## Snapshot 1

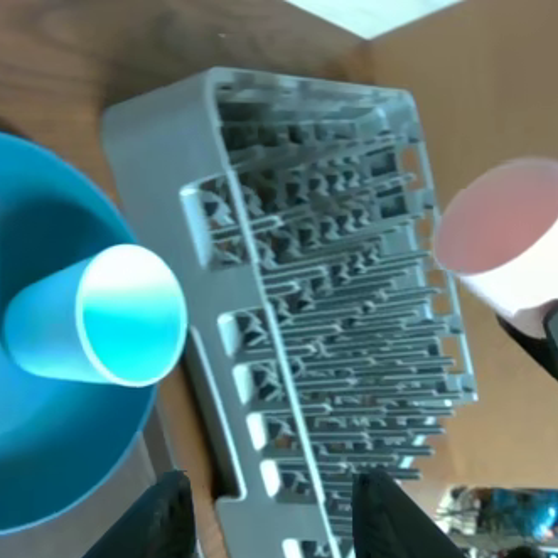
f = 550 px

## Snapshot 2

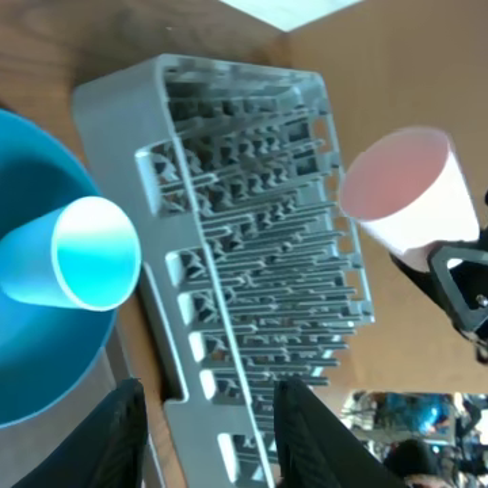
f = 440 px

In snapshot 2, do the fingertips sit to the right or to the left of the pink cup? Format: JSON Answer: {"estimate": "left"}
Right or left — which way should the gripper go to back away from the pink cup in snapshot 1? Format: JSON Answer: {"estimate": "left"}
